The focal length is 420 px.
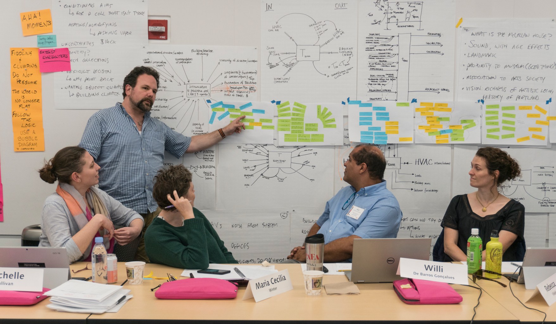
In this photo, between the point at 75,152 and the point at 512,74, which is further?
the point at 512,74

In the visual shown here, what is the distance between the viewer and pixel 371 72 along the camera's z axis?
3566 mm

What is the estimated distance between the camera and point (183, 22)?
3.46 metres

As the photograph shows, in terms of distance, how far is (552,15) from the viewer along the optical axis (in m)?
3.58

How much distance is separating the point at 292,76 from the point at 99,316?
246 cm

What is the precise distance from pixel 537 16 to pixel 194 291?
3.62 m

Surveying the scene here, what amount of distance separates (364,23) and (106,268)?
108 inches

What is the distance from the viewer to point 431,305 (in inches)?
70.7

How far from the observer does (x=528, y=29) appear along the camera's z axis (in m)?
3.57

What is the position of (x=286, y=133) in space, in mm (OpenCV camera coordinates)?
(72, -243, 3574)

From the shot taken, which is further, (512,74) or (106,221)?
(512,74)

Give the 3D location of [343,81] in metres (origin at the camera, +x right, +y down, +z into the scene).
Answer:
(0.56, -0.69, 3.56)

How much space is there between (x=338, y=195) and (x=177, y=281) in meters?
1.69

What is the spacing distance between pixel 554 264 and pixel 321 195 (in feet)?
6.17

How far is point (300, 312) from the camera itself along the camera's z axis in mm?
1712

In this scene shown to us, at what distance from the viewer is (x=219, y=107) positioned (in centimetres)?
353

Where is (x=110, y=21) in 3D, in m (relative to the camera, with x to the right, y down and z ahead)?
(-1.37, -1.15, 3.42)

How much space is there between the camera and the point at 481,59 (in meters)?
3.58

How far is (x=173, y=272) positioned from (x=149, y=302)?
410 millimetres

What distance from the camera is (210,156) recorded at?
3551mm
